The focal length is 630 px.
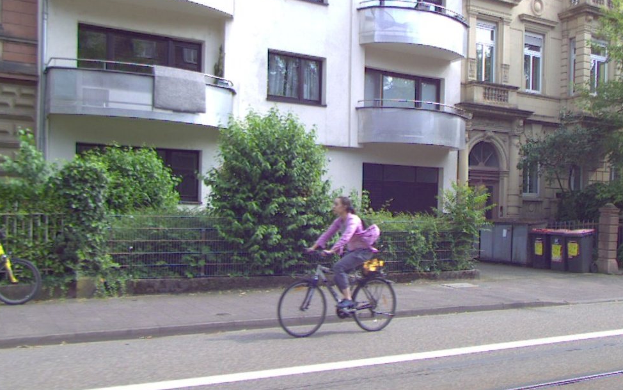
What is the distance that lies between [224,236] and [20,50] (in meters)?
7.60

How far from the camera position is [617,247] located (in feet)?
61.0

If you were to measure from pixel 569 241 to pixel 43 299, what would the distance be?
1278 centimetres

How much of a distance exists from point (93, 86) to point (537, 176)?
1653cm

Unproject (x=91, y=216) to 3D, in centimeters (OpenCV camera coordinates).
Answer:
(-355, 34, 1026)

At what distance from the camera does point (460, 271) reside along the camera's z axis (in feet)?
46.0

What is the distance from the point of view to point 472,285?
40.9ft

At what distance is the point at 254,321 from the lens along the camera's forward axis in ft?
28.1

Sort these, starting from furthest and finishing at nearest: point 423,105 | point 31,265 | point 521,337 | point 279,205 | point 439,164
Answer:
point 439,164
point 423,105
point 279,205
point 31,265
point 521,337

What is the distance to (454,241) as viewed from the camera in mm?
14170

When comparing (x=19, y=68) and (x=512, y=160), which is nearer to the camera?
(x=19, y=68)

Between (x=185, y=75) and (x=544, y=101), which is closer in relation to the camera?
(x=185, y=75)

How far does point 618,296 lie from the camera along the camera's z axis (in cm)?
1212

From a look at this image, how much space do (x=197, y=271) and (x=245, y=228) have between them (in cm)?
114

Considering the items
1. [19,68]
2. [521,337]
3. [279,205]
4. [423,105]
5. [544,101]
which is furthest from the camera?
[544,101]

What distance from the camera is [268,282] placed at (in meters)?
11.7

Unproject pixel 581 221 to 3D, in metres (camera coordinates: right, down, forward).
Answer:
(8.60, 0.84, 19.89)

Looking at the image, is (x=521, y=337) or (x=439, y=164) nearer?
(x=521, y=337)

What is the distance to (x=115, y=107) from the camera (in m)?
14.8

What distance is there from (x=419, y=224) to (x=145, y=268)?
19.5ft

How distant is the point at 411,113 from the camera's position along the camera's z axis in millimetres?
19005

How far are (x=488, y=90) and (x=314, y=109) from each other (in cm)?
705

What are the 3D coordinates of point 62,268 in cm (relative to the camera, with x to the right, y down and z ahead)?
(-394, 112, 1002)
